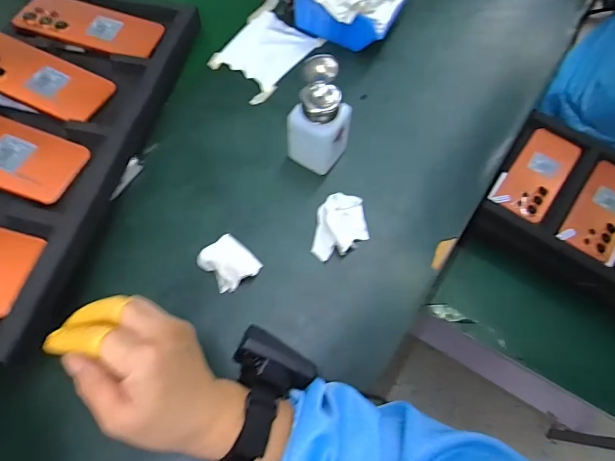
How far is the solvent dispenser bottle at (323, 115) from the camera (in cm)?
44.0
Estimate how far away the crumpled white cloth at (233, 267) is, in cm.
43.6
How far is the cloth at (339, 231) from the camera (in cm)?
45.0
